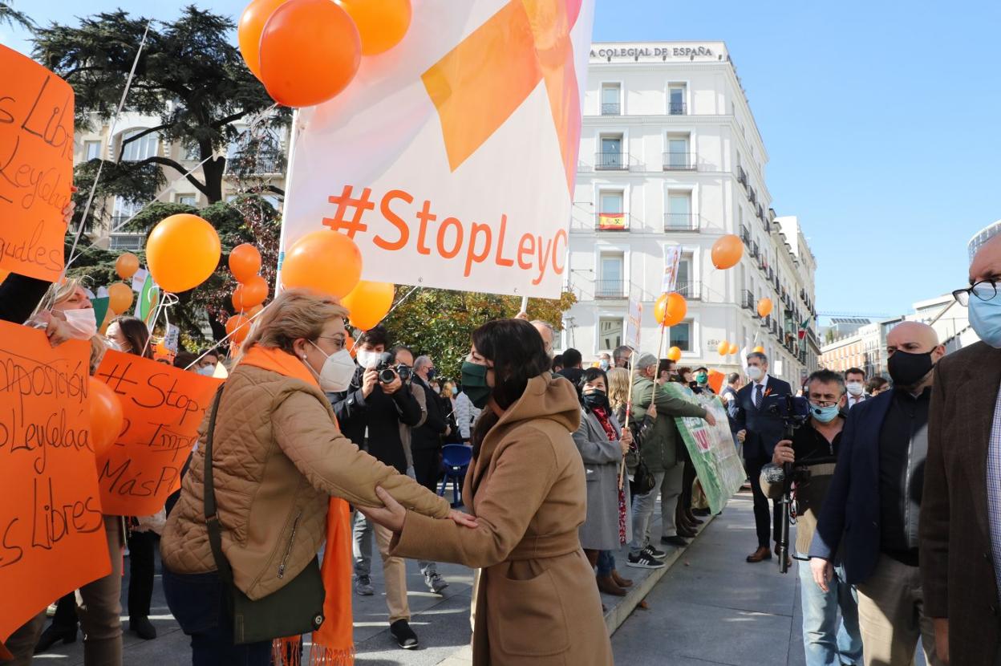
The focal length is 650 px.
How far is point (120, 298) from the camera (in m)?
7.88
